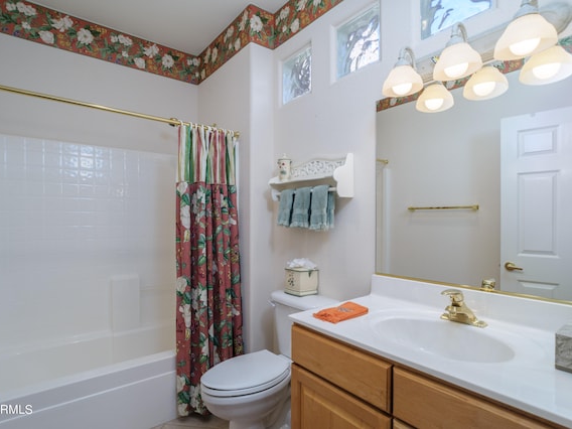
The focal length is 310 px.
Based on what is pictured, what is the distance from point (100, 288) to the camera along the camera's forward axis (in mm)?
2335

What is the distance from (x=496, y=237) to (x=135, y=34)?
9.44 feet

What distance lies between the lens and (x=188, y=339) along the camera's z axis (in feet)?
6.09

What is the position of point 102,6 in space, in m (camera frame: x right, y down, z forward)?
(-1.29, -1.45, 2.13)

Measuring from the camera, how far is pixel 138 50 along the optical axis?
2554 millimetres

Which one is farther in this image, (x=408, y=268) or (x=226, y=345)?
(x=226, y=345)

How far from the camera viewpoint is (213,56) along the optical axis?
2.58m

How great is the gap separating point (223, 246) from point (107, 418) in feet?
3.59

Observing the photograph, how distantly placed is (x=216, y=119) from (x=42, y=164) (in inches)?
50.2

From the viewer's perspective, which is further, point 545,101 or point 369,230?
point 369,230

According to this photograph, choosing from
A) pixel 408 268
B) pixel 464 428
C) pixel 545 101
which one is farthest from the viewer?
pixel 408 268

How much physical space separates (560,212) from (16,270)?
2923mm

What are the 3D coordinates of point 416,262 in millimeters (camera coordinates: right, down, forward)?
(593, 218, 1401)

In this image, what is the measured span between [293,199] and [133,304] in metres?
1.59

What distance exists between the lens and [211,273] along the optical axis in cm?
198

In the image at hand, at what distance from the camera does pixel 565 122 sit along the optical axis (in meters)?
1.02

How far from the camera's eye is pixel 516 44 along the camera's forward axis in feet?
3.35

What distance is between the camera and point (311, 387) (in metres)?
1.12

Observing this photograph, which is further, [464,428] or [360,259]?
[360,259]

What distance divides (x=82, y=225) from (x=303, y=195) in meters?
1.71

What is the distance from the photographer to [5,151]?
2004 millimetres

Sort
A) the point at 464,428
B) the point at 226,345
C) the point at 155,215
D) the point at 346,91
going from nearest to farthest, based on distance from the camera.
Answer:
1. the point at 464,428
2. the point at 346,91
3. the point at 226,345
4. the point at 155,215

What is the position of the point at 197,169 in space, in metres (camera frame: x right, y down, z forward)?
(-0.57, -0.29, 1.96)
